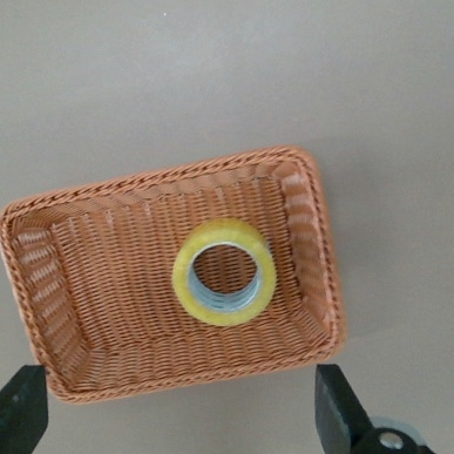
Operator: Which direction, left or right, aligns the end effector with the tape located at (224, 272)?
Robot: right
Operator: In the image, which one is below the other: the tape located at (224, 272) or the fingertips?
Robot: the fingertips
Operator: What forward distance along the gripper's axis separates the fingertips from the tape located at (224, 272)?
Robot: roughly 369 mm
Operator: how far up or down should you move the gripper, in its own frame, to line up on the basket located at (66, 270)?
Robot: 50 mm down
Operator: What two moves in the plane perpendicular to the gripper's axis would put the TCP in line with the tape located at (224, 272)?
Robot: 25 mm right and 52 mm down
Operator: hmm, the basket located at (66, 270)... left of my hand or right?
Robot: left
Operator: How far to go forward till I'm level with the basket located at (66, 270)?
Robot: roughly 372 mm
